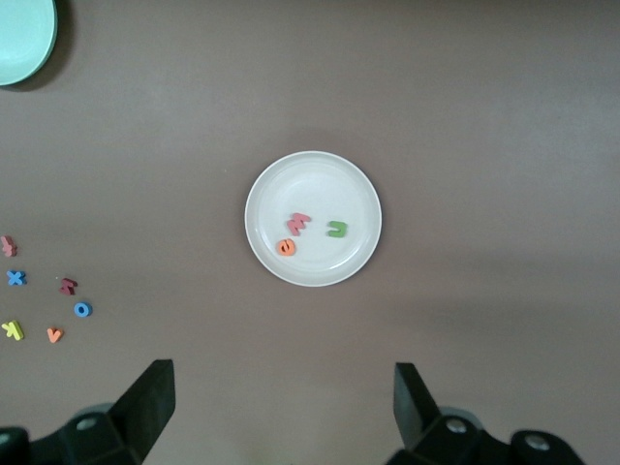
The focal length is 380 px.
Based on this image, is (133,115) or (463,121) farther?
(133,115)

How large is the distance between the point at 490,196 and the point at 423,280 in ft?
0.515

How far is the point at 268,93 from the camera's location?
54.1 centimetres

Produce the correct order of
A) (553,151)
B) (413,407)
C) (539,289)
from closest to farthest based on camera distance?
(413,407)
(553,151)
(539,289)

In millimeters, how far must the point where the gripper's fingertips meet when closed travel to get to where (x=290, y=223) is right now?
410

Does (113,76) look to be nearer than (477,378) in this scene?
Yes

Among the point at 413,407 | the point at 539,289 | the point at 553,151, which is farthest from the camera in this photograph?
the point at 539,289

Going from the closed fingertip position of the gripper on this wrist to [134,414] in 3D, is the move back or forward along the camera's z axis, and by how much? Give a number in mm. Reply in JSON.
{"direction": "back", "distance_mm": 48}

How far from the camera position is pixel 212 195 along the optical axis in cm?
57.4

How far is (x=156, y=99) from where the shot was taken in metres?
0.555

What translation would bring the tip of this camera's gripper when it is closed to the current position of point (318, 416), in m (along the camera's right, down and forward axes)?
(0.021, 0.246, 0.463)

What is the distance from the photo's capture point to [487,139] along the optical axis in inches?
20.84

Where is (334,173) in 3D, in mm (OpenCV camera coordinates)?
(32, -87, 546)

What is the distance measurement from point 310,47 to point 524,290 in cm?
47.6

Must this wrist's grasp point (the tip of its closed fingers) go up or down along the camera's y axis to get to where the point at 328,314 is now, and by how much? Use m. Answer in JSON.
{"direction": "down", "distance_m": 0.067}

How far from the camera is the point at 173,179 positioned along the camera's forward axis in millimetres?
574

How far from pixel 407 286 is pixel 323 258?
137 millimetres

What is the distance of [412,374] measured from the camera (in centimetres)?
13.4

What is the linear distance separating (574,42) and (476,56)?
0.422ft

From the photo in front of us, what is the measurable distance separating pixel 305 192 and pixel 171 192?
208 mm

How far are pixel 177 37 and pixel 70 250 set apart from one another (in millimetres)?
378

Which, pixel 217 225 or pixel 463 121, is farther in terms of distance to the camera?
pixel 217 225

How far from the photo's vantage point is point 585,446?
1.949 ft

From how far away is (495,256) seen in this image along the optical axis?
557 millimetres

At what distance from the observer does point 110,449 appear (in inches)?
3.76

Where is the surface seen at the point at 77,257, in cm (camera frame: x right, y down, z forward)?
(-38.6, 3.8, 61.0)

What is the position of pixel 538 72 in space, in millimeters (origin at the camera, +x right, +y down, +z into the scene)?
(309, -222, 509)
